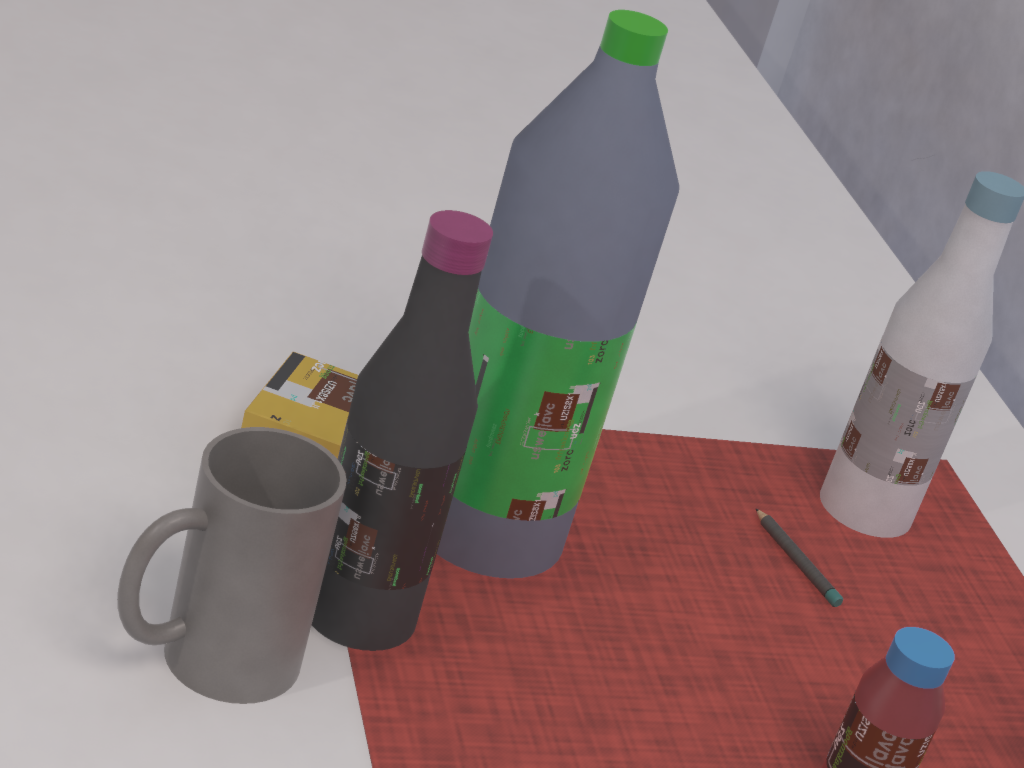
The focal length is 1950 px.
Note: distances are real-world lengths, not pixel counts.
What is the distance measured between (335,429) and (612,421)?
212 millimetres

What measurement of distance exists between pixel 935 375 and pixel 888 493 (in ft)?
0.281

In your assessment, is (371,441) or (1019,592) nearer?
(371,441)

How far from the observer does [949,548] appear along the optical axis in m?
1.207

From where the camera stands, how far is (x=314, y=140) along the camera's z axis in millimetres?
1477

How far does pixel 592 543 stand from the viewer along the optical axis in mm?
1117

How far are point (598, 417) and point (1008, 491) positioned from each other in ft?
1.254

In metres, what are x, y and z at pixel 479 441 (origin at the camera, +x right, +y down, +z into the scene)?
(-0.017, 0.030, 1.028)

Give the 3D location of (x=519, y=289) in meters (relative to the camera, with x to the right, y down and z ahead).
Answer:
(0.004, -0.048, 0.982)

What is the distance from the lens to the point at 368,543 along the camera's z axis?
0.953m

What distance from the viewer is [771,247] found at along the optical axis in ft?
4.974

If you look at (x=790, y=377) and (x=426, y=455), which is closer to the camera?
(x=426, y=455)

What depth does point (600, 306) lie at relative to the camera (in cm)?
98.2

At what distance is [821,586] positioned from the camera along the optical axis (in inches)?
44.36

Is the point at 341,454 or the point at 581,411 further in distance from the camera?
the point at 581,411

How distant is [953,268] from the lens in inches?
44.13

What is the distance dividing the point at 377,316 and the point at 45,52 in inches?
15.84
